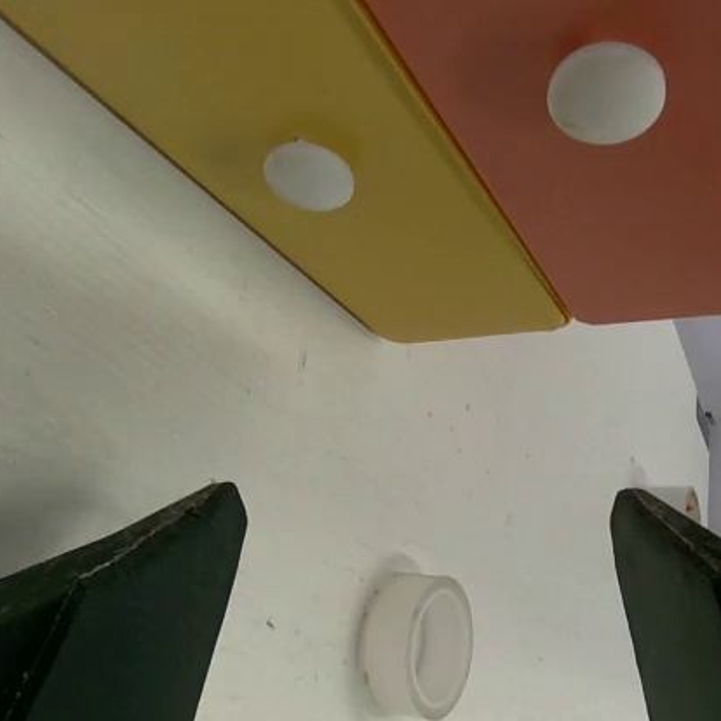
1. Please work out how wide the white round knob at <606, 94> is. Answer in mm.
About 21 millimeters.
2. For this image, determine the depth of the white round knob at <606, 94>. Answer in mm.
About 123 millimeters.
